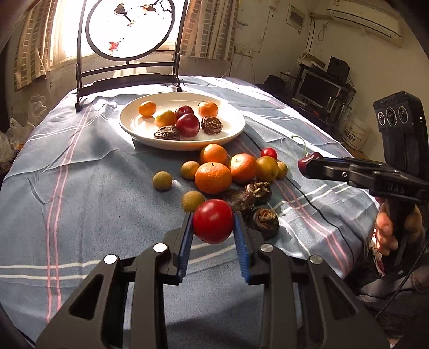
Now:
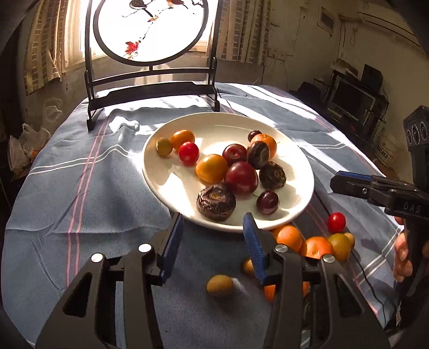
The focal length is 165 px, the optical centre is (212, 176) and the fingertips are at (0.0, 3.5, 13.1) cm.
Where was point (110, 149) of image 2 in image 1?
[96, 116]
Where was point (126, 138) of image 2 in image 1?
[107, 111]
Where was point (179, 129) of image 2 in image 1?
[145, 101]
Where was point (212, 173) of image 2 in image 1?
[165, 121]
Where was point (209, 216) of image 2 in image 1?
[159, 138]
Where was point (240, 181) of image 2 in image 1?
[185, 125]
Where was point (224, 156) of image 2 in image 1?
[176, 113]
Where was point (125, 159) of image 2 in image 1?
[106, 122]
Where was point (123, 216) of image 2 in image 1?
[103, 148]
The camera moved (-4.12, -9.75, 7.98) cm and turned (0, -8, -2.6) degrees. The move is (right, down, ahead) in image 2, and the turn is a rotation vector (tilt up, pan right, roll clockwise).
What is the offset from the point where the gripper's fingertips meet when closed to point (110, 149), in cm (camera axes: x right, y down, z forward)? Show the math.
In image 1: (96, 116)
Lens distortion: too large to triangulate
Estimated depth ≈ 23.1 cm
Right of the camera ≈ -16.7 cm
Down from the camera ≈ -4.4 cm
From the fingertips = (right, down, depth) - fingertips = (-16.7, -4.4, 23.1) - (0.0, 3.5, 13.1) = (-16.7, -7.9, 10.0) cm
Would closing now pinch that exact spot? no
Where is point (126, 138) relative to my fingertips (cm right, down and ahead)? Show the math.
In image 1: (107, 111)
Lens distortion: too large to triangulate
Estimated depth ≈ 27.0 cm
Right of the camera ≈ -15.9 cm
Down from the camera ≈ -6.9 cm
From the fingertips = (right, down, depth) - fingertips = (-15.9, -6.9, 27.0) - (0.0, 3.5, 13.1) = (-15.9, -10.4, 13.9) cm
Would closing now pinch that exact spot? no
